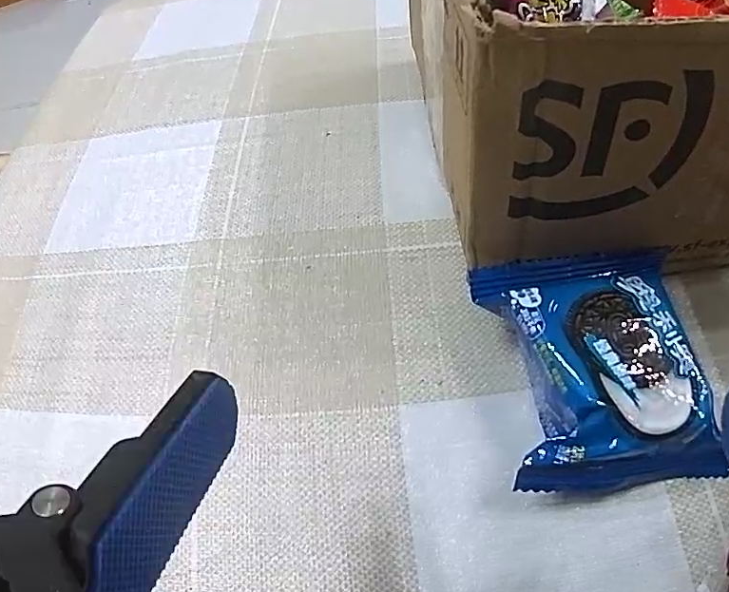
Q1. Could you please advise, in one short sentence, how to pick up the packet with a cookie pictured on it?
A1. Please grip it gently so that the contents aren't crushed.

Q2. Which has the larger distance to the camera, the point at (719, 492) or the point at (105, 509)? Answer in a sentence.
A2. Of the two, the point at (719, 492) and the point at (105, 509), the farther is the point at (719, 492).

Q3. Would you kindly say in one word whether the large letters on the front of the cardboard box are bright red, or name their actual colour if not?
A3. Black

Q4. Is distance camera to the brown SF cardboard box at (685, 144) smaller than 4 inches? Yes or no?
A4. no

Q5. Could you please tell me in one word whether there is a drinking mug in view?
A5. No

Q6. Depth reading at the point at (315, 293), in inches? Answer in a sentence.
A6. Seen from the camera, the point at (315, 293) lies at a depth of 9.9 inches.

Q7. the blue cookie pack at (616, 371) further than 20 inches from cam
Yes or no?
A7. no

